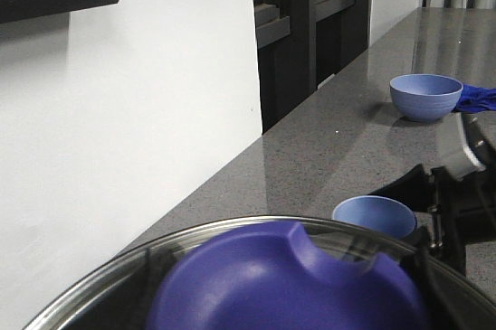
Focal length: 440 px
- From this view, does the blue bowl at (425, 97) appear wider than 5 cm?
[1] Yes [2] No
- [1]
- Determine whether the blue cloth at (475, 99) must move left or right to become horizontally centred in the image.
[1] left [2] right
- [1]
